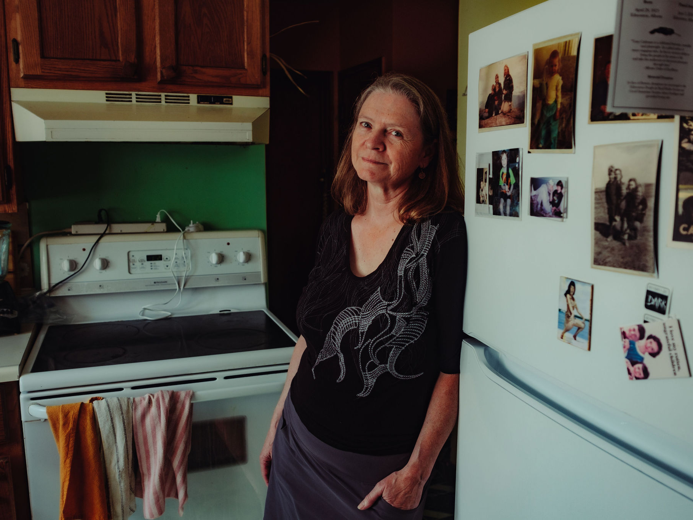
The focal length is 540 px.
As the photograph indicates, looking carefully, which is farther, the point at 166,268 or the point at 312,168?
the point at 312,168

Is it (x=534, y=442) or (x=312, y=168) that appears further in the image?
(x=312, y=168)

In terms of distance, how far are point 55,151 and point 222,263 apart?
72 cm

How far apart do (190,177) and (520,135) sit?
1.69m

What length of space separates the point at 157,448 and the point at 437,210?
104 cm

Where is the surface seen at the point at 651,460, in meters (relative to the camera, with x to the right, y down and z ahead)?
(0.32, 0.21, 0.57)

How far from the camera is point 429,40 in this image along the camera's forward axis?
4.00 m

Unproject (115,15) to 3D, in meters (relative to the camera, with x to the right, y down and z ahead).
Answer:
(-0.72, -0.76, 1.72)

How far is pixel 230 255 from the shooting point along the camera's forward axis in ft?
6.99

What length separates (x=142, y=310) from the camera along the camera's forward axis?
2.09 metres

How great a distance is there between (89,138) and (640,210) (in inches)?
64.2

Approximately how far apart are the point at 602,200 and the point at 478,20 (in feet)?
6.30

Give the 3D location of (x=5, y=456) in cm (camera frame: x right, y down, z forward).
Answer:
(-95, 55, 154)

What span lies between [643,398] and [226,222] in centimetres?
189

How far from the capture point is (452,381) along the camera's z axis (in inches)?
42.5

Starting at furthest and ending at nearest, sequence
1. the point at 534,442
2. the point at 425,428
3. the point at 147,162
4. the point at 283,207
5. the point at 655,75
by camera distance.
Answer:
the point at 283,207 → the point at 147,162 → the point at 425,428 → the point at 534,442 → the point at 655,75

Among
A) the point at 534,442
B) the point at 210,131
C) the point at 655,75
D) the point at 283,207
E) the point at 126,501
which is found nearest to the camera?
the point at 655,75

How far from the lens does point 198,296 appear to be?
215cm

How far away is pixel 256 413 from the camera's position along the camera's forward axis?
170 cm

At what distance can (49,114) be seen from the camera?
1671mm

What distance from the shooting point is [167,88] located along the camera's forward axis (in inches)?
70.7

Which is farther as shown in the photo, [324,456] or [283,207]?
[283,207]

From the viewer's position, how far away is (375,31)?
13.4ft
